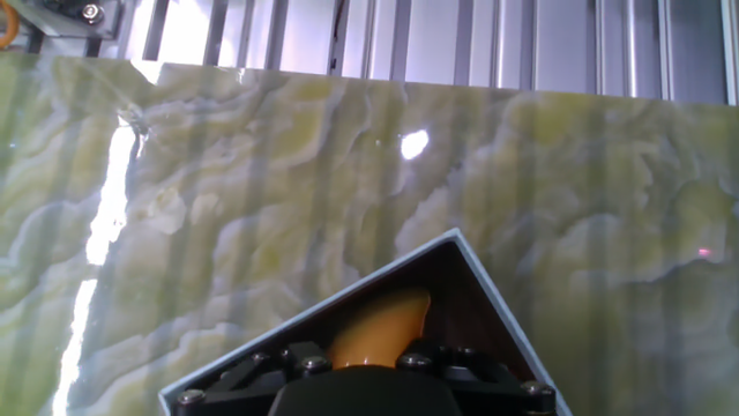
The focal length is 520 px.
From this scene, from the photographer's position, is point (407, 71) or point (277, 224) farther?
point (407, 71)

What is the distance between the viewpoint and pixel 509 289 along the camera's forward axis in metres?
0.287

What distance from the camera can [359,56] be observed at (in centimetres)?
32.6

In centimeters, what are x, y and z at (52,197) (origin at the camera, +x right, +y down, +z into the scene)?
(-19.0, -0.4, 31.2)

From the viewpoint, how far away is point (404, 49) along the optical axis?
326mm

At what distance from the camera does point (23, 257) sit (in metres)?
0.304

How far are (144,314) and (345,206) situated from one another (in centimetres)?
12.7

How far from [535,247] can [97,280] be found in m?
0.248

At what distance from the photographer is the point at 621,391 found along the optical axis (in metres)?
0.273

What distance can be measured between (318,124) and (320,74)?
0.033 meters

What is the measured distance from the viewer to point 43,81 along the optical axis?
0.330 meters

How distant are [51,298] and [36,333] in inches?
0.79

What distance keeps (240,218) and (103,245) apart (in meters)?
0.081

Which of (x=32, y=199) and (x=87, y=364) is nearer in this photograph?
(x=87, y=364)

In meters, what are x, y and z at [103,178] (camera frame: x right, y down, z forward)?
(-0.161, -0.015, 0.313)

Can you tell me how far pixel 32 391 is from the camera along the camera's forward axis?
0.286 meters

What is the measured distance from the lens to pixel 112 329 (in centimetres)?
29.2

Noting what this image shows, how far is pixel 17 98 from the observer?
0.328 meters

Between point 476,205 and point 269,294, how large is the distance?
127 mm

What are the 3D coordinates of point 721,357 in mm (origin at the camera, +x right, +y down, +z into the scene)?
(182, 81, 274)

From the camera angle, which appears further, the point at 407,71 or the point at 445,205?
the point at 407,71
